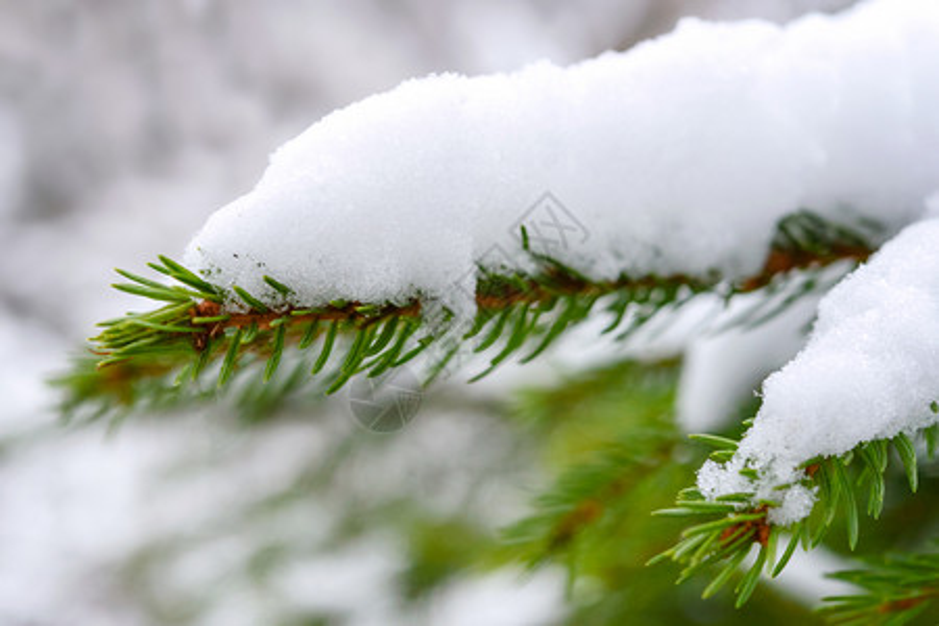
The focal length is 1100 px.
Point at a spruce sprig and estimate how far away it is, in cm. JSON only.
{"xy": [401, 326], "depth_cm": 25.5}
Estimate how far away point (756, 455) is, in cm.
21.1
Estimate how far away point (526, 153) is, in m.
0.266
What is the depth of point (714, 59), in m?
0.290
